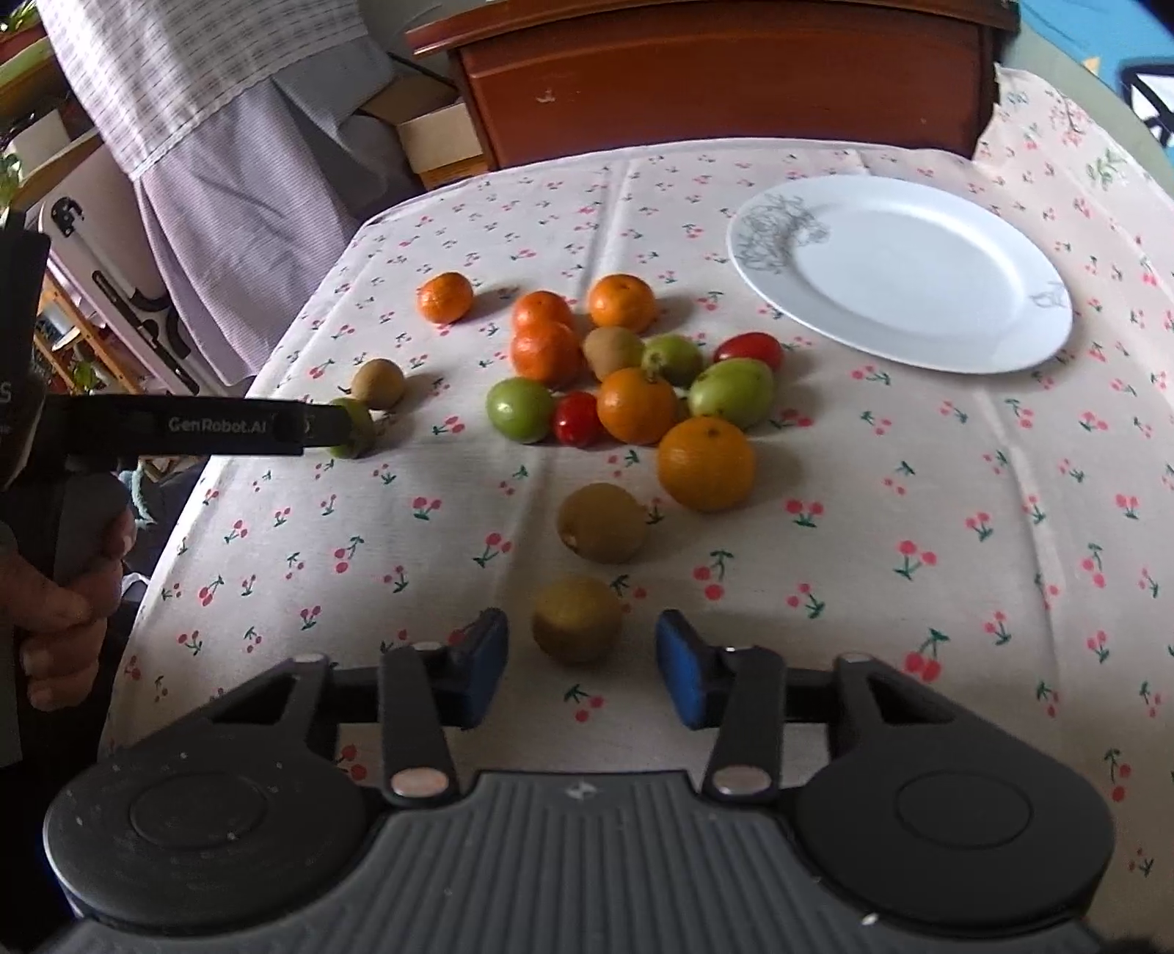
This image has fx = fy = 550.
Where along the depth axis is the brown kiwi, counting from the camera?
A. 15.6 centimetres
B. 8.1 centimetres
A
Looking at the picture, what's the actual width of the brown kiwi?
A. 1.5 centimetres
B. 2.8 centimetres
B
